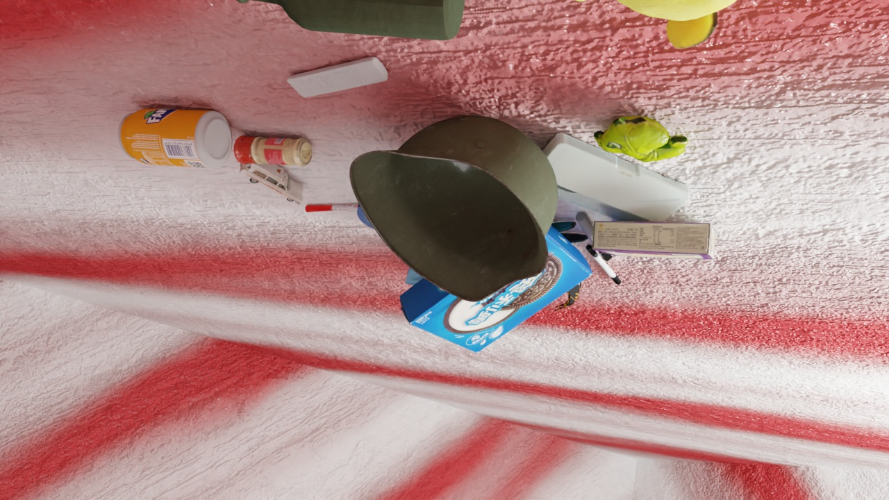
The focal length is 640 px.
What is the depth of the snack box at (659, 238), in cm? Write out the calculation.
Edges: (593, 238), (712, 241)
True size parallel to the image plane ≈ 16.3 cm
Apparent size = sqrt((712 - 593)^2 + (241 - 238)^2) = 119 px
Depth = focal length * true size / apparent size = 640 * 16.3 / 119 = 87.7 cm
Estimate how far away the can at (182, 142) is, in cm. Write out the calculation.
Edges: (120, 134), (232, 140)
True size parallel to the image plane ≈ 15.8 cm
Apparent size = sqrt((232 - 120)^2 + (140 - 134)^2) = 112 px
Depth = focal length * true size / apparent size = 640 * 15.8 / 112 = 90.3 cm
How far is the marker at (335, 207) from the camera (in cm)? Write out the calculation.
Edges: (304, 208), (357, 207)
True size parallel to the image plane ≈ 9.1 cm
Apparent size = sqrt((357 - 304)^2 + (208 - 207)^2) = 53 px
Depth = focal length * true size / apparent size = 640 * 9.1 / 53 = 109.9 cm
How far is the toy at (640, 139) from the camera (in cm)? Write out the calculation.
Edges: (598, 130), (681, 154)
True size parallel to the image plane ≈ 9.5 cm
Apparent size = sqrt((681 - 598)^2 + (154 - 130)^2) = 86 px
Depth = focal length * true size / apparent size = 640 * 9.5 / 86 = 70.7 cm
